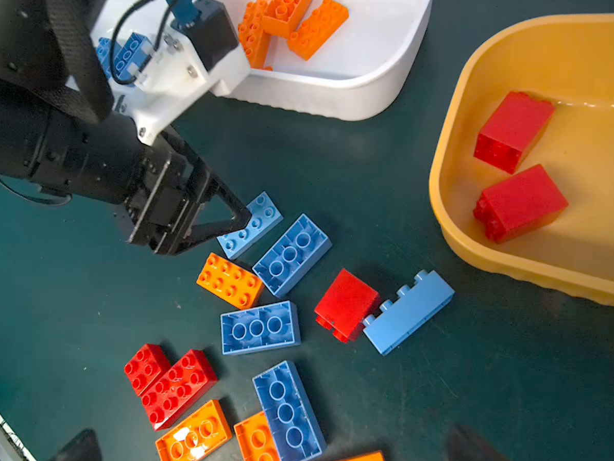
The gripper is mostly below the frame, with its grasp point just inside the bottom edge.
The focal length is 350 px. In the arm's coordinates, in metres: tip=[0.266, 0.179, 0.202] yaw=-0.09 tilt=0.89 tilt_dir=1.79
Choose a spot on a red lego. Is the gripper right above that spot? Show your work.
Red lego: at (525, 202)
Going straight down, the gripper lands at: (352, 423)
Error right in the image ~ 0.132 m
Error up in the image ~ 0.134 m
Image right, in the arm's axes = (cos(yaw), sin(yaw)) = (cos(-0.09), sin(-0.09)) = (0.996, -0.090)
Image up, in the arm's axes = (-sin(yaw), cos(yaw)) = (0.090, 0.996)
Move = error right * image right + error up * image up = 0.132 * (0.996, -0.090) + 0.134 * (0.090, 0.996) = (0.144, 0.122) m
Target = tip + move = (0.266, 0.179) + (0.144, 0.122) = (0.410, 0.301) m
Distance to move = sqrt(0.144**2 + 0.122**2) = 0.189 m
Lined up (within 0.02 m)? 0.189 >= 0.02, so no
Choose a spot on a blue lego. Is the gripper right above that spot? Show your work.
Blue lego: at (422, 301)
Going straight down, the gripper lands at: (352, 423)
Error right in the image ~ 0.059 m
Error up in the image ~ 0.077 m
Image right, in the arm's axes = (cos(yaw), sin(yaw)) = (cos(-0.09), sin(-0.09)) = (0.996, -0.090)
Image up, in the arm's axes = (-sin(yaw), cos(yaw)) = (0.090, 0.996)
Move = error right * image right + error up * image up = 0.059 * (0.996, -0.090) + 0.077 * (0.090, 0.996) = (0.066, 0.071) m
Target = tip + move = (0.266, 0.179) + (0.066, 0.071) = (0.332, 0.250) m
Distance to move = sqrt(0.066**2 + 0.071**2) = 0.097 m
Lined up (within 0.02 m)? 0.097 >= 0.02, so no
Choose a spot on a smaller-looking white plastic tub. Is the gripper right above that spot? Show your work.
Smaller-looking white plastic tub: at (346, 84)
Going straight down, the gripper lands at: (352, 423)
Error right in the image ~ 0.026 m
Error up in the image ~ 0.240 m
Image right, in the arm's axes = (cos(yaw), sin(yaw)) = (cos(-0.09), sin(-0.09)) = (0.996, -0.090)
Image up, in the arm's axes = (-sin(yaw), cos(yaw)) = (0.090, 0.996)
Move = error right * image right + error up * image up = 0.026 * (0.996, -0.090) + 0.240 * (0.090, 0.996) = (0.047, 0.237) m
Target = tip + move = (0.266, 0.179) + (0.047, 0.237) = (0.313, 0.416) m
Distance to move = sqrt(0.047**2 + 0.237**2) = 0.242 m
Lined up (within 0.02 m)? 0.242 >= 0.02, so no
